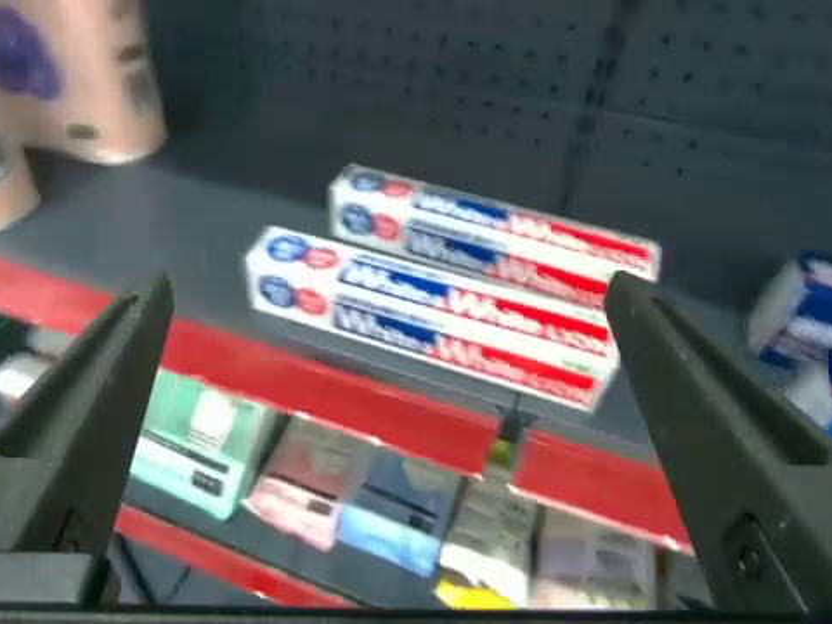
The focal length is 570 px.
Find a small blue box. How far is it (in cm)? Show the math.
Pixel: (396, 519)
Opposite edges: (358, 490), (446, 528)
Span in pixels = √((446 − 358)² + (528 − 490)²) = 96 px
Actual span ≈ 10.8 cm
Depth = focal length × actual span / span in pixels = 570 × 10.8 / 96 = 64.1 cm
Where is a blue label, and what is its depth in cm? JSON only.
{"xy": [276, 288], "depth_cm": 35.0}
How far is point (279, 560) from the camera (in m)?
0.666
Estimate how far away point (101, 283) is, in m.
0.405
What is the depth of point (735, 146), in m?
0.454
